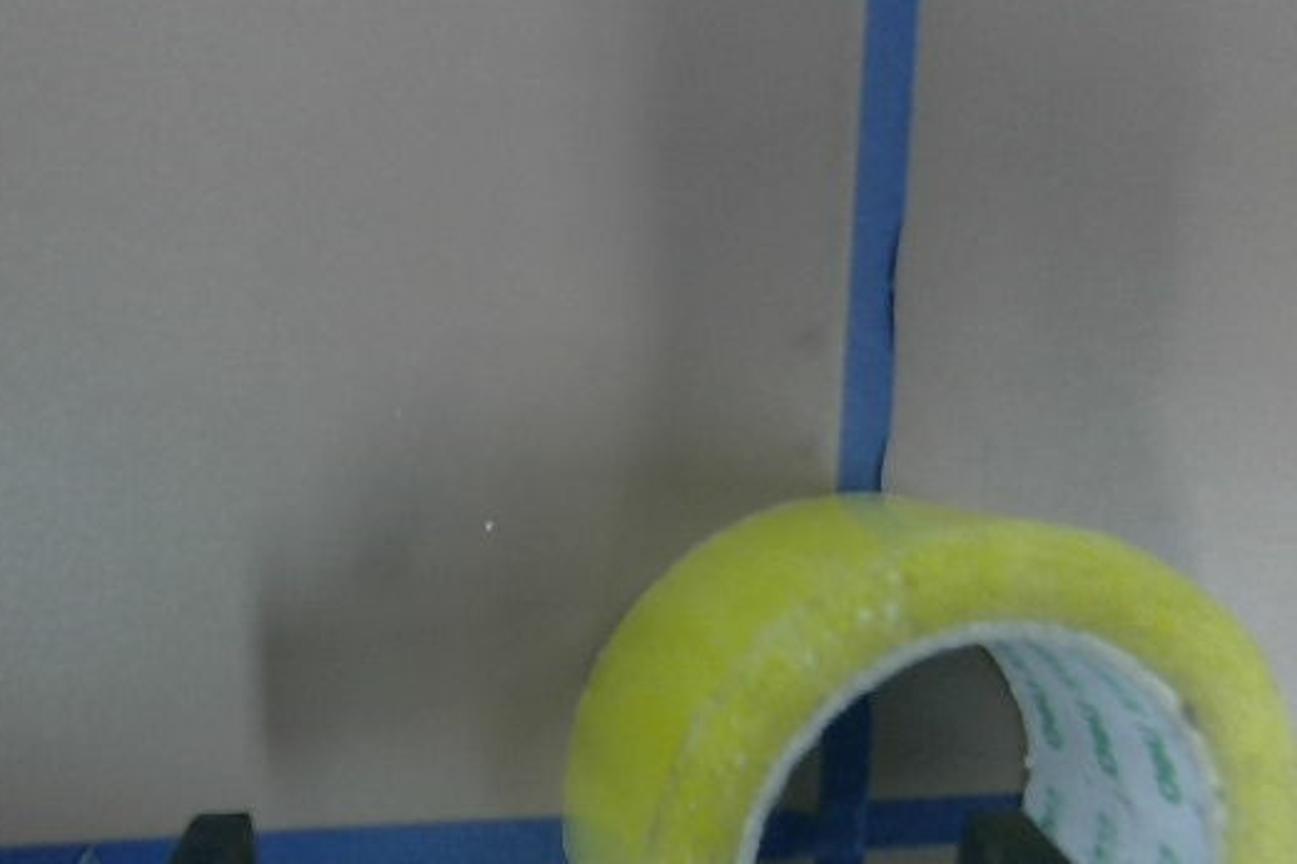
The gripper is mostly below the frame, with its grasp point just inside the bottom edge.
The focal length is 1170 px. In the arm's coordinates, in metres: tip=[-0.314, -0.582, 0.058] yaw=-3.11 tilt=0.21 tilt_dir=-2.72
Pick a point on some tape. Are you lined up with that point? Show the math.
Tape: pixel (703, 713)
Where the gripper would land: (535, 740)
Gap right in the image ≈ 0.017 m
Gap up in the image ≈ 0.016 m
Image right, in the arm's axes = (cos(yaw), sin(yaw)) = (cos(-3.11), sin(-3.11)) = (-1.000, -0.032)
Image up, in the arm's axes = (-sin(yaw), cos(yaw)) = (0.032, -1.000)
Move = gap right × image right + gap up × image up = 0.017 × (-1.000, -0.032) + 0.016 × (0.032, -1.000) = (-0.016, -0.017) m
New position = tip + move = (-0.314, -0.582) + (-0.016, -0.017) = (-0.330, -0.599) m
Distance to move = √((-0.016)² + (-0.017)²) = 0.023 m
Lined up (within 0.02 m)? 0.023 ≥ 0.02, so no
